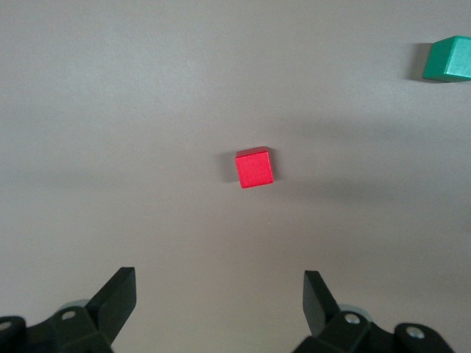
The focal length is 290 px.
(1) After mirroring the image left-to-right, would the red block at pixel (252, 162) sit to the left or right of the green cube at pixel (449, 62)?
Solution: right
(2) If every pixel's y were replaced by height minus y, which side would the green cube at pixel (449, 62) land on, left or right?
Solution: right
